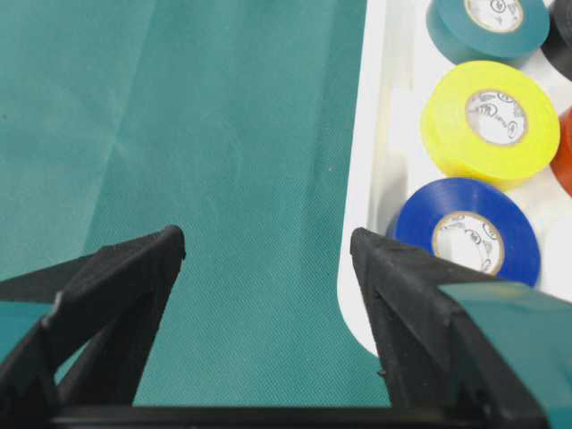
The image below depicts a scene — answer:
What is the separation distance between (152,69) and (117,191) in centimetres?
7.7

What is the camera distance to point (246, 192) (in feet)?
1.000

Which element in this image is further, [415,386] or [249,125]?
[249,125]

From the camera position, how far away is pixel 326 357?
278mm

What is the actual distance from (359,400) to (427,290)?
0.613ft

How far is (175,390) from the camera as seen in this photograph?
263mm

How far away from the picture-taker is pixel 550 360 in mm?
78

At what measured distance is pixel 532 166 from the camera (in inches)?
12.02

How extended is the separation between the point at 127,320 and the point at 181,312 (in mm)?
149

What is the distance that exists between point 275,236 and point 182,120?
0.083m

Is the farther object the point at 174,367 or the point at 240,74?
the point at 240,74

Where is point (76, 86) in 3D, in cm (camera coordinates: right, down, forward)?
(-11.2, -7.5, 31.5)

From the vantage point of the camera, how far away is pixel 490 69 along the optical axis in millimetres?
324

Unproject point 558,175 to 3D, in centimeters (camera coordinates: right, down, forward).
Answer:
(15.5, -2.7, 32.6)

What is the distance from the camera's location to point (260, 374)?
271mm

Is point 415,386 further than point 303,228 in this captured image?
No

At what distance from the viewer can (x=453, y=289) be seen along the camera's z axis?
0.326ft

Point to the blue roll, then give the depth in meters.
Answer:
(466,227), 0.302 meters
